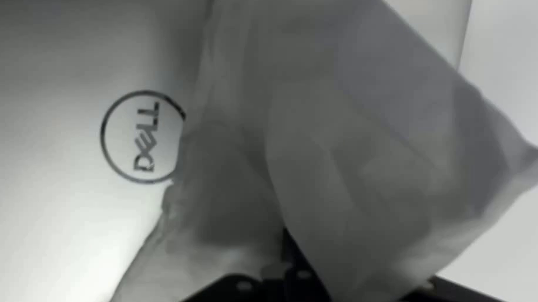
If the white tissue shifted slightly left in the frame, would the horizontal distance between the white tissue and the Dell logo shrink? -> yes
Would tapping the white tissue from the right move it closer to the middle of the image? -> yes
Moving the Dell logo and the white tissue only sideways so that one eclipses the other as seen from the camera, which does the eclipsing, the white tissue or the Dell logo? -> the white tissue
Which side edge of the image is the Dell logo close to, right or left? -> left
